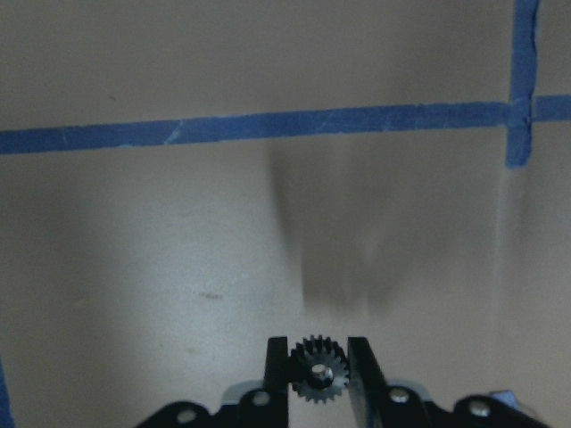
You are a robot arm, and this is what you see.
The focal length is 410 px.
Right now, the small dark toothed bearing gear is 0.6cm from the gripper tips.
